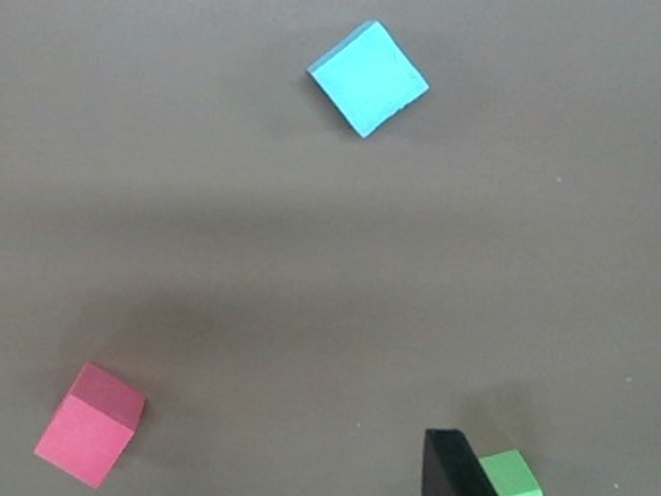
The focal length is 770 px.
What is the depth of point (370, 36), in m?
0.53
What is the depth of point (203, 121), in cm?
60.5
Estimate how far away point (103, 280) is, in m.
0.63
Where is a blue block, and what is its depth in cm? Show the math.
Position in the image: (368, 79)
Edges: (340, 41), (395, 111)
Apparent span = √((395 - 340)² + (111 - 41)²) = 89 px
True span ≈ 6.3 cm
Depth = focal length × true span / apparent span = 770 × 6.3 / 89 = 54.5 cm
